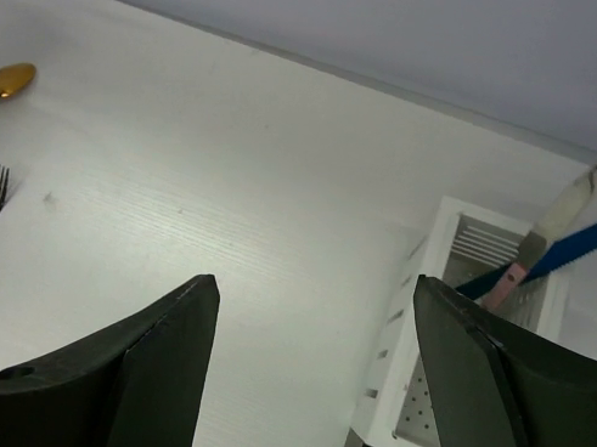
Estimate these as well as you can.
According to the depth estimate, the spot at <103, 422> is 7.5 cm from the camera.
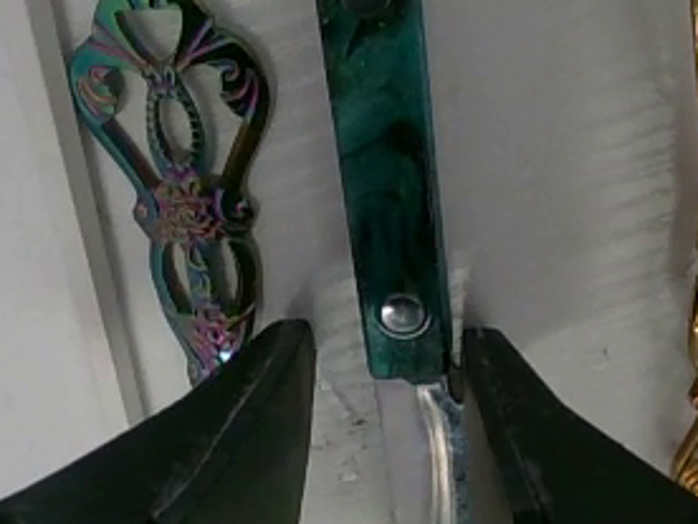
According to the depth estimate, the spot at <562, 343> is 14.6 cm from the camera.
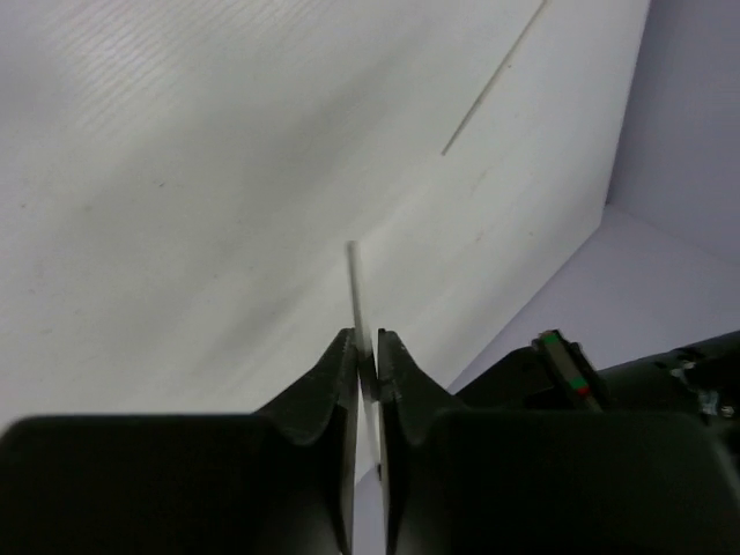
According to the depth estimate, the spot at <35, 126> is 18.3 cm from the camera.
